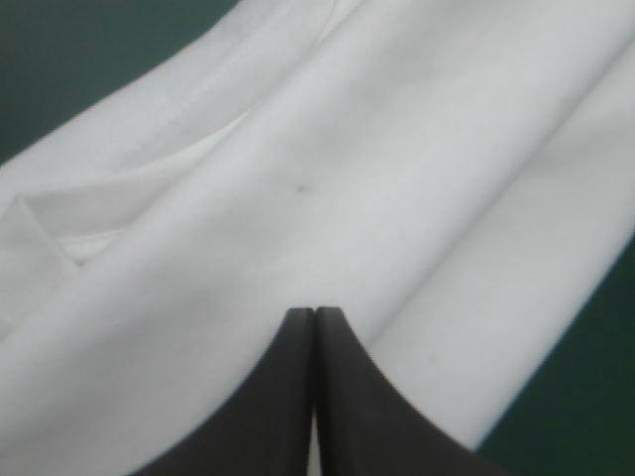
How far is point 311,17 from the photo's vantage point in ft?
0.521

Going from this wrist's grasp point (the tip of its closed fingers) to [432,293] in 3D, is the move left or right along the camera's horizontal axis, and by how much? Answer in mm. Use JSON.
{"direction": "right", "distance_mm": 37}

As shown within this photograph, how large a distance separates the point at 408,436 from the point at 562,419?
0.447 feet

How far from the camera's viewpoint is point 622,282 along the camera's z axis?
0.183 m

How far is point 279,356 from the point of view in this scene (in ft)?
0.299

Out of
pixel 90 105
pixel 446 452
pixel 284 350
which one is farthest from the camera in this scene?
pixel 90 105

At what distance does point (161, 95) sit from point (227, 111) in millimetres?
20

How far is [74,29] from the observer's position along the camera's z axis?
0.475 ft

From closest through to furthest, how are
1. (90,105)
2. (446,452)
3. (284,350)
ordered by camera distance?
(446,452) < (284,350) < (90,105)

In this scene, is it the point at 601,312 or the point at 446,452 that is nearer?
the point at 446,452

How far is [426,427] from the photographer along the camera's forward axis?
70 millimetres

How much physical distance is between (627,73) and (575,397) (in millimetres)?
120

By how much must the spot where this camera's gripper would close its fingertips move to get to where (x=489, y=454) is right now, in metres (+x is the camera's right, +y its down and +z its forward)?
(0.057, 0.049, 0.046)

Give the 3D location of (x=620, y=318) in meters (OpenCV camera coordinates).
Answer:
(0.113, 0.039, 0.182)

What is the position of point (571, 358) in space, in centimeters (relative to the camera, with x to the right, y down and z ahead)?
(9.1, 5.1, 17.6)

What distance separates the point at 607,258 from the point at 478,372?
0.209ft

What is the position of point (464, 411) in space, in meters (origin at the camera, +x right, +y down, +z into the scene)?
(0.048, 0.062, 0.156)

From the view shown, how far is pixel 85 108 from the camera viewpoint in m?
0.144

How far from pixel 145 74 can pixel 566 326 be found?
160 millimetres

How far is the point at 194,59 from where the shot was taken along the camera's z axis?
151 millimetres

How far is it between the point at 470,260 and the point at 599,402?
0.243 ft

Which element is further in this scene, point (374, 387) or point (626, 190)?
point (626, 190)

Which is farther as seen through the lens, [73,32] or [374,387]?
[73,32]

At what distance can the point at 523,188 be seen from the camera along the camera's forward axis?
0.171 m

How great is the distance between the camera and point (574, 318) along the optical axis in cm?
17.6

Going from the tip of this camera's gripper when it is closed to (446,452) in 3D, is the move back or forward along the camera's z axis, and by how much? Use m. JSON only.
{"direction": "back", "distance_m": 0.057}

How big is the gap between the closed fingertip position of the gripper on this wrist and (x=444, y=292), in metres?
0.057
